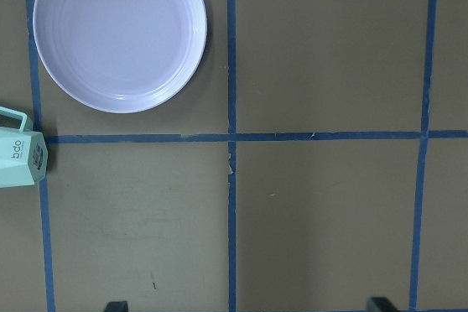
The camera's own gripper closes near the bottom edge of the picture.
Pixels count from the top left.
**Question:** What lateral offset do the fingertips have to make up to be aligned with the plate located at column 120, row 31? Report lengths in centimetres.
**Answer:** left: 12.8

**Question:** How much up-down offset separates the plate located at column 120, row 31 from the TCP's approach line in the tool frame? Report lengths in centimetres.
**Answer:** up: 18.7

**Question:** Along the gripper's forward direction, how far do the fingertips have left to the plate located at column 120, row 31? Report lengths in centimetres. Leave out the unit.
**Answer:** 32.9

